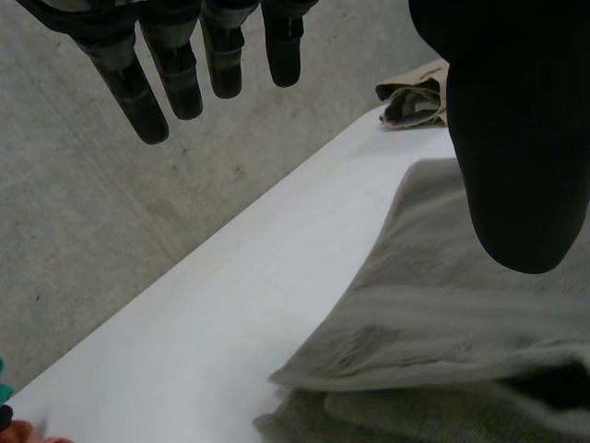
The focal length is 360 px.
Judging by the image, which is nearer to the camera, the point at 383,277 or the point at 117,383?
the point at 383,277

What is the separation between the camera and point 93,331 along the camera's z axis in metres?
0.619

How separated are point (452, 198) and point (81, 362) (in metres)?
0.554

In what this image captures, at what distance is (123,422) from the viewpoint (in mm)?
344

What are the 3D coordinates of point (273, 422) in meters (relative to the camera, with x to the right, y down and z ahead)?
(-0.016, 0.140, 0.255)

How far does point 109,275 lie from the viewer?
2.077ft

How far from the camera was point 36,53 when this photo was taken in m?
0.565

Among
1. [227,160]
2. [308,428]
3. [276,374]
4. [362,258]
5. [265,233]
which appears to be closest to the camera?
[308,428]

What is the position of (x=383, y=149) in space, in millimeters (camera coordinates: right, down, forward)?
(155, -134, 642)

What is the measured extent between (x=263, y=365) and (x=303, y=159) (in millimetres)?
629

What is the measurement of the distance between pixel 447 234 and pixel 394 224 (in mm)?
66

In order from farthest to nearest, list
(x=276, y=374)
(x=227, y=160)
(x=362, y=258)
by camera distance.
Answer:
1. (x=227, y=160)
2. (x=362, y=258)
3. (x=276, y=374)

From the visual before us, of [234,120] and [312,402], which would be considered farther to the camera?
[234,120]

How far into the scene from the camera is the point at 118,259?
64.1cm

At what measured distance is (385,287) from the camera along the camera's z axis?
0.312 metres

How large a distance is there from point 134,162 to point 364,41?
0.702m

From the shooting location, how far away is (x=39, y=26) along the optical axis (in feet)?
1.860

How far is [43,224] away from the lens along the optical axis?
57.6 centimetres

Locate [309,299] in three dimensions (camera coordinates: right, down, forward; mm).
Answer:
(13, 75, 363)

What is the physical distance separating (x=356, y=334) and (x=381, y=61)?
948mm

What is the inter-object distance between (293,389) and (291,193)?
18.34 inches

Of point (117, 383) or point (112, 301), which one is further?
point (112, 301)

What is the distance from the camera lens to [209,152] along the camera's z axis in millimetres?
736
